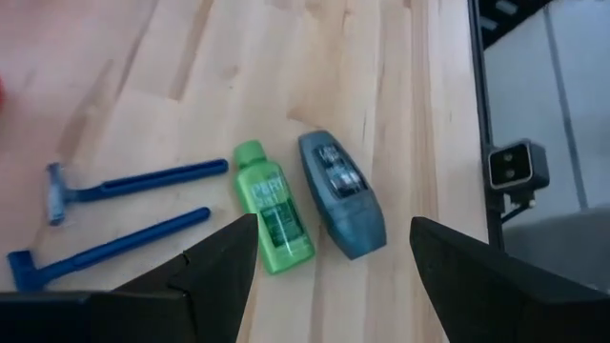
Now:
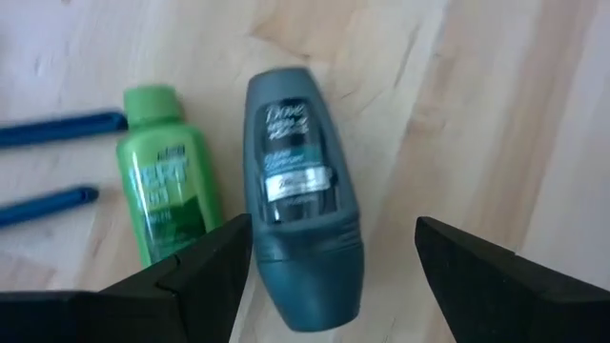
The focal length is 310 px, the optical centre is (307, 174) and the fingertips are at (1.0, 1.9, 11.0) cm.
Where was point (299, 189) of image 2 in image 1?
[350, 181]
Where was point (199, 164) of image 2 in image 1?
[286, 181]
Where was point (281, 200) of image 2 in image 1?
[343, 187]
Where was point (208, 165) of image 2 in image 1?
[287, 183]
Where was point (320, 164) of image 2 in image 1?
[353, 171]
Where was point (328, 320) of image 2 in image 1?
[373, 246]
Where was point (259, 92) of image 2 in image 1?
[310, 142]
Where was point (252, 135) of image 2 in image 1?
[313, 162]
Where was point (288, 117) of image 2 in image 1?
[331, 151]
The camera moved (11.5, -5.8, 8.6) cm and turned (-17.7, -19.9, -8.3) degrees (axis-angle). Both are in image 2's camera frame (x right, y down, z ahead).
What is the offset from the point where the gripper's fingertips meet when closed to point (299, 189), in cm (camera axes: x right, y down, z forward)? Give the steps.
Match in image 1: (350, 181)
Lens distortion: small
Corrected for the turn = (350, 181) rotated by (17.7, 19.9, 8.3) degrees = (481, 93)
Shift in x = 481 - 299 = 182 px
Pixels from centre = 481 - 307 = 174 px
Depth = (focal length * move right - pixels from centre * move ahead) / shift = (310 * 11.5 - 174 * 8.6) / 182 = (3565 - 1496.4) / 182 = 2068.6 / 182 = 11.4 cm
Right of the camera = (x - centre x) * depth / focal length = (299 - 307) * 11.4 / 310 = -0.3 cm
Down from the camera = (y - centre y) * depth / focal length = (189 - 174) * 11.4 / 310 = 0.6 cm
Offset = (right, down, depth) - fingertips = (-0.3, 0.6, 11.4) - (1.0, 1.9, 11.0) = (-1.3, -1.3, 0.4) cm
Between the fingers? maybe
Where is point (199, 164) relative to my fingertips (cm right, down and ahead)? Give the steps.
Match in image 1: (286, 181)
Lens distortion: small
Corrected for the turn = (286, 181) rotated by (17.7, 19.9, 8.3) degrees = (405, 85)
Shift in x = 405 - 199 = 206 px
Pixels from centre = 405 - 307 = 98 px
Depth = (focal length * move right - pixels from centre * move ahead) / shift = (310 * 11.5 - 98 * 8.6) / 206 = (3565 - 842.8) / 206 = 2722.2 / 206 = 13.2 cm
Right of the camera = (x - centre x) * depth / focal length = (199 - 307) * 13.2 / 310 = -4.6 cm
Down from the camera = (y - centre y) * depth / focal length = (164 - 174) * 13.2 / 310 = -0.4 cm
Offset = (right, down, depth) - fingertips = (-4.6, -0.4, 13.2) - (1.0, 1.9, 11.0) = (-5.6, -2.3, 2.2) cm
Between the fingers? no
